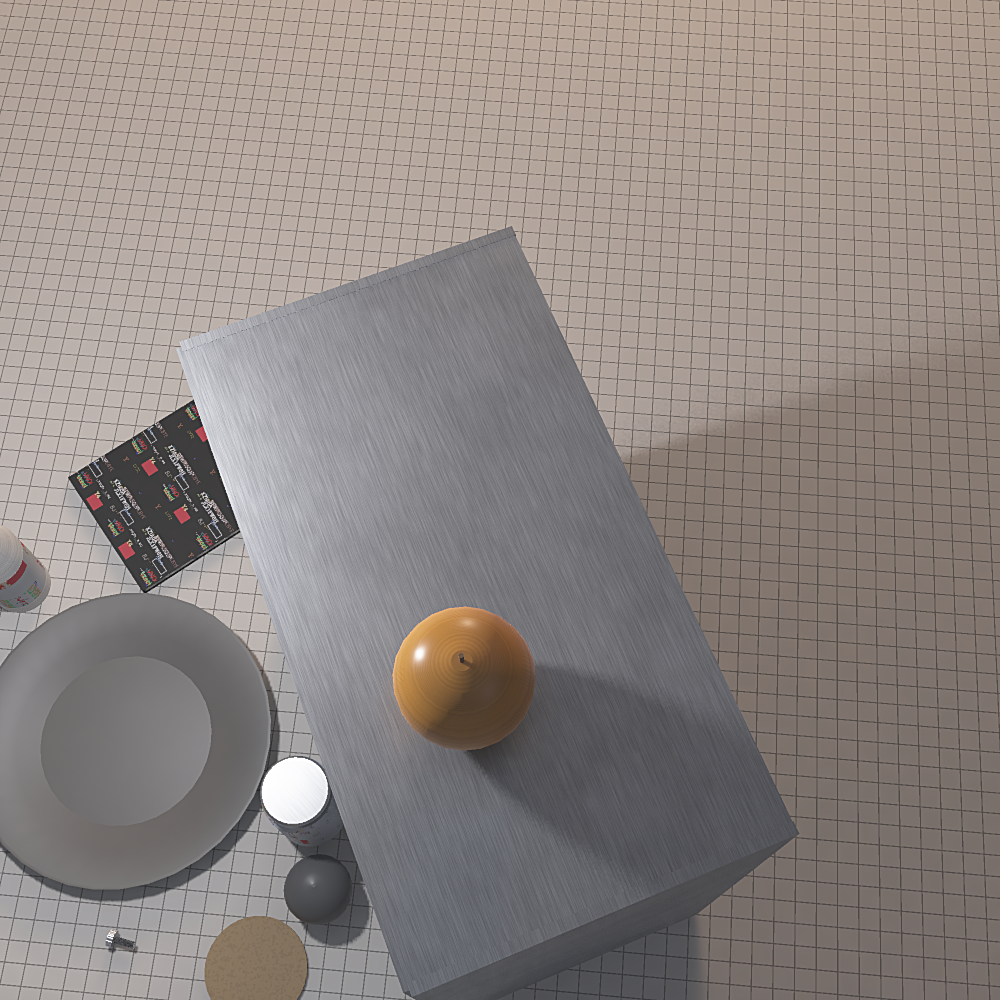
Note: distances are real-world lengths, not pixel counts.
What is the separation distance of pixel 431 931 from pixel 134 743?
1.884ft

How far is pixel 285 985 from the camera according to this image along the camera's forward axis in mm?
1150

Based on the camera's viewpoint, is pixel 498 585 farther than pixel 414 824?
Yes

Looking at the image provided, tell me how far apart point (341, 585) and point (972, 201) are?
0.926 m

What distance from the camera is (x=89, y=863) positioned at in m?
1.178

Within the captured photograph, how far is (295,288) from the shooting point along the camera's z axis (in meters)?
1.401

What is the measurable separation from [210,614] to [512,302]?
0.521 metres

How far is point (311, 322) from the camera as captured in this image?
86.5 cm

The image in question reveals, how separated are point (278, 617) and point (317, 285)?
26.51 inches

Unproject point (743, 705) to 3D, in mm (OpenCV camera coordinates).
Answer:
(217, 183, 1237)

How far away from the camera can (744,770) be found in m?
0.758

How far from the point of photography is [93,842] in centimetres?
119.0

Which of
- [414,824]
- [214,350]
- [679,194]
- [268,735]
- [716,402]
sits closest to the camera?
[414,824]

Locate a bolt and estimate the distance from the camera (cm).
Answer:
(118, 940), 115.9 cm

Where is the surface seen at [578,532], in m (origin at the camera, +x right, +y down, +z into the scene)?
(0.046, 0.019, 0.811)

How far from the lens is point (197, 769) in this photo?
121.7 centimetres

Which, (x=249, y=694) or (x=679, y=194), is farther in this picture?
(x=679, y=194)

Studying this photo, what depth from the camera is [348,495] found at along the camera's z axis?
82.1 centimetres

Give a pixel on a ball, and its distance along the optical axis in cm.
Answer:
(318,889), 112.7 cm
